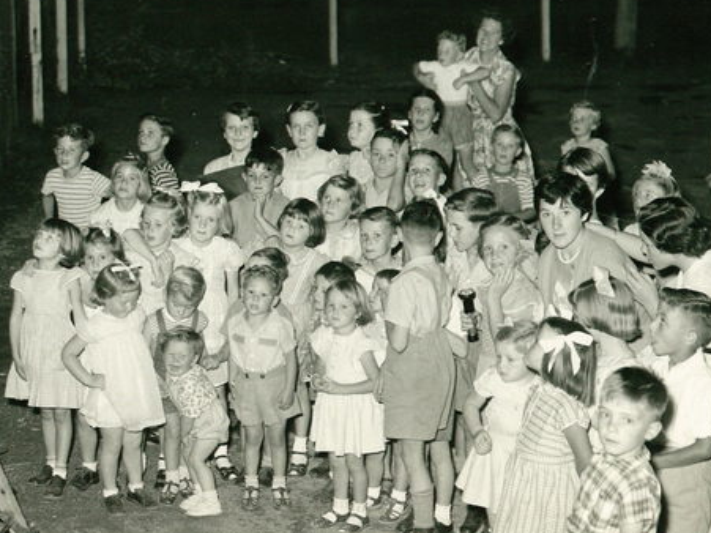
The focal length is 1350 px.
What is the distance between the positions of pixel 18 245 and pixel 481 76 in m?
4.20

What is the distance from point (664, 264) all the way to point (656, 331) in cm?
76

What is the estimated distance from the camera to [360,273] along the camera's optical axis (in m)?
6.87

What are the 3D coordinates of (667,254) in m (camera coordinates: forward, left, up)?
(5.87, -1.36, 0.05)

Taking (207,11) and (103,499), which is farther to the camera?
(207,11)

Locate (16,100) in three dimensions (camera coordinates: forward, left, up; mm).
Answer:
(13833, 3485, 1710)

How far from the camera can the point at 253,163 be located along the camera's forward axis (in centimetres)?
768

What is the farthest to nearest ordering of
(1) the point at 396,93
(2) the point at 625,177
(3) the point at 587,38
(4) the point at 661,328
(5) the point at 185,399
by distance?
(3) the point at 587,38
(1) the point at 396,93
(2) the point at 625,177
(5) the point at 185,399
(4) the point at 661,328

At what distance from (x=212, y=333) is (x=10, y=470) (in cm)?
135

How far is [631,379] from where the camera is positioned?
446 centimetres

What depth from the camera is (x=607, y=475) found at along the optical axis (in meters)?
4.45

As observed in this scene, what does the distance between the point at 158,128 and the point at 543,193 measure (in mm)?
3085

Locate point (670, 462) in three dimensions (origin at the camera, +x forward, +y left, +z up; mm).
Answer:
(5210, -1211, -753)

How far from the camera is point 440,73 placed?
367 inches

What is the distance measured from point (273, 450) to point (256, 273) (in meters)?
0.96

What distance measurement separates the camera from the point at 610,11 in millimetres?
24209

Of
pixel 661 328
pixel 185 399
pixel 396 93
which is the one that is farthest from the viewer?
pixel 396 93

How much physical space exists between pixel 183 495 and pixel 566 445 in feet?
7.90

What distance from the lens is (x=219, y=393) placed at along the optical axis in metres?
6.95

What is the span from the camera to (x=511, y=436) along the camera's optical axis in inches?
228

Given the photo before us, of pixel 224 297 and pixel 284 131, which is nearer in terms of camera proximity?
pixel 224 297

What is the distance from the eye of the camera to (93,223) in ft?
24.5

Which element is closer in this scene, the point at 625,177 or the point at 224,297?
the point at 224,297
